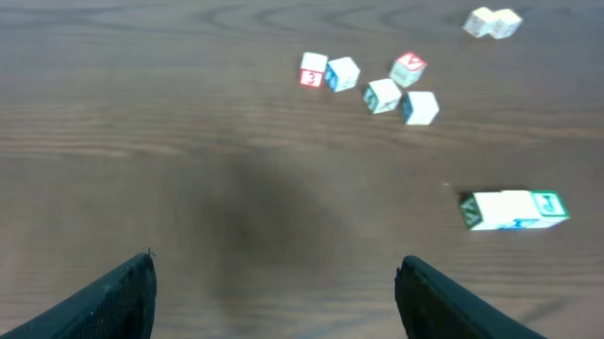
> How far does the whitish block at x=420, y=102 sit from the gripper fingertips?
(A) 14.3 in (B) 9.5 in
(A)
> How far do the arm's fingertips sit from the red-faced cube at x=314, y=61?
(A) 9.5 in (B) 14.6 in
(B)
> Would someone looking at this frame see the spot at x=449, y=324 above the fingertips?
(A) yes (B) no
(B)
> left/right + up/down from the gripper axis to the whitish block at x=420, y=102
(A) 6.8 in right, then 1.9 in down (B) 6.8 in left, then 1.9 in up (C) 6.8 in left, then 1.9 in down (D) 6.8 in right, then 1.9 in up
(A)
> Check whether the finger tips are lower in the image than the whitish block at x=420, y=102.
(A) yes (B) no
(A)
